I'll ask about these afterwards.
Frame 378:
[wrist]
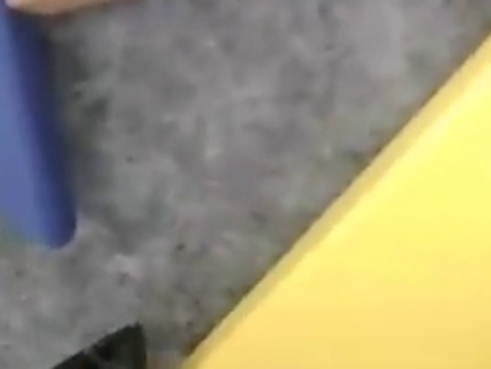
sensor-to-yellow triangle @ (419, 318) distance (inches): 4.3
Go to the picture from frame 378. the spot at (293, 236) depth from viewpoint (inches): 4.5
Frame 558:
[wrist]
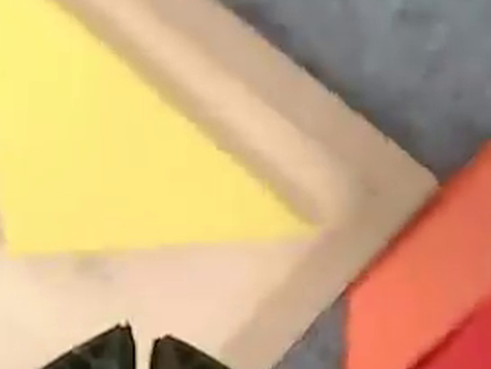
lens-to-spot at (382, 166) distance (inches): 7.3
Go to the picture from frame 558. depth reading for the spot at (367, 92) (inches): 7.3
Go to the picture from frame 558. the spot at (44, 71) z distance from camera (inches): 6.6
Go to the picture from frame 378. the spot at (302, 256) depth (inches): 4.2
